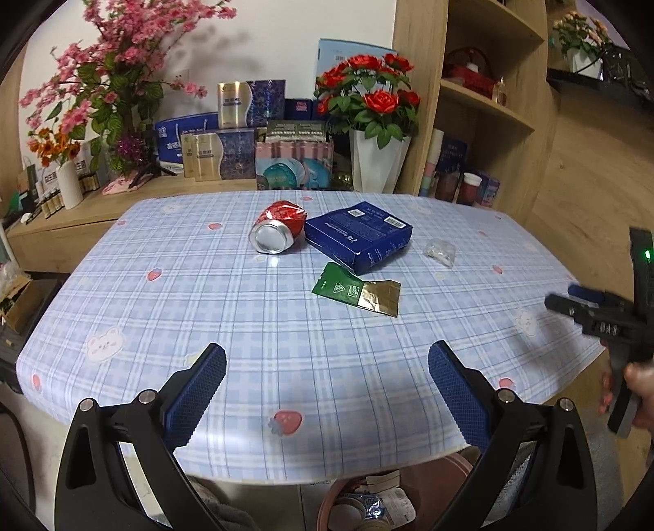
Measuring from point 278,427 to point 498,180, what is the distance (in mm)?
1009

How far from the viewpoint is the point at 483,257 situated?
0.45 m

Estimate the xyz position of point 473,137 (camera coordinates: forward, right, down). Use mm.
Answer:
(842, 648, -583)

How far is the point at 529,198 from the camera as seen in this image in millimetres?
672

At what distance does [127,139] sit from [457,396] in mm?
1100

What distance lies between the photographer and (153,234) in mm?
413

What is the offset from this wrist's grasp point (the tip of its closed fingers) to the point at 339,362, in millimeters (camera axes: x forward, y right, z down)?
(119, 15, 60)

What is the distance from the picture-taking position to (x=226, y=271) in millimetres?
346

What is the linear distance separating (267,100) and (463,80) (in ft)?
2.22

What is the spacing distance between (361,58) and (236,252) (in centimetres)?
51.5

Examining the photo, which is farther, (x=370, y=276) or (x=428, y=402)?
(x=370, y=276)

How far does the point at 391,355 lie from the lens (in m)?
0.26

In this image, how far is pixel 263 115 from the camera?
662 millimetres

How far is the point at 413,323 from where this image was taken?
0.30 meters

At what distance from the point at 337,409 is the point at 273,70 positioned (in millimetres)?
1004

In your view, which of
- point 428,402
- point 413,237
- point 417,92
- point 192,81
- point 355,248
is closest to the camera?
point 428,402

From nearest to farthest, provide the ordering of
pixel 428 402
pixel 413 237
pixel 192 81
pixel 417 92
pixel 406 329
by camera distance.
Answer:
pixel 428 402 → pixel 406 329 → pixel 413 237 → pixel 417 92 → pixel 192 81

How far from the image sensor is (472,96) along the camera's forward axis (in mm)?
468

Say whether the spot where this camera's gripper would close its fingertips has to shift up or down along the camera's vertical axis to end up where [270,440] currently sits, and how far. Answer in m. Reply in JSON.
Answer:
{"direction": "down", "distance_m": 0.112}

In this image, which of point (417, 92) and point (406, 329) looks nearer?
point (406, 329)

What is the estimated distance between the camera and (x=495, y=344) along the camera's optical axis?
27.5 centimetres

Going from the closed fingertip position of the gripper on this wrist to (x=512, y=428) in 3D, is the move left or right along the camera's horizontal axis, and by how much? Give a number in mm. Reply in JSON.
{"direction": "right", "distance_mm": 55}

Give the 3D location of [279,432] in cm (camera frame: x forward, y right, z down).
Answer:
(18.5, -4.0, 14.1)

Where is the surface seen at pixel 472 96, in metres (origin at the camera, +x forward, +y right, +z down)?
(0.468, 0.398, -0.473)

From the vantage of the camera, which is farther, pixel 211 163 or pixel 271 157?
pixel 211 163

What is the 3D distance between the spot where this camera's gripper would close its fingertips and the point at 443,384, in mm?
66

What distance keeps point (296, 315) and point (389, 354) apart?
4.65 inches
